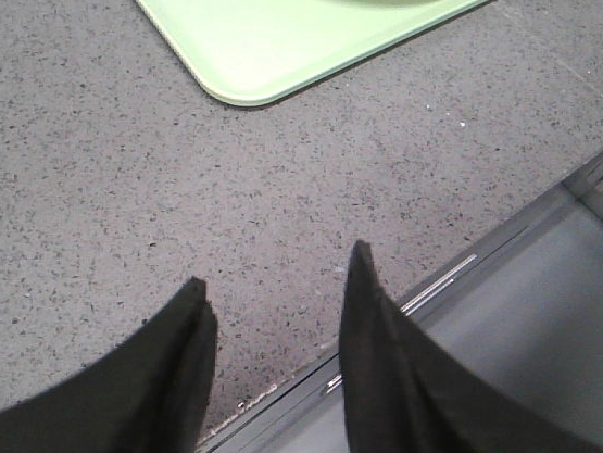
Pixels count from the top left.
Relative to the camera, point (423, 280) is deeper than point (438, 423) by 22 cm.
Measured from the camera, point (443, 171) is 34 cm away.
Looking at point (328, 227) and point (306, 14), the one further back is point (306, 14).
From the lens, point (361, 194) is about 32 cm away.
Measured from the camera, point (403, 378) is 9 cm away.
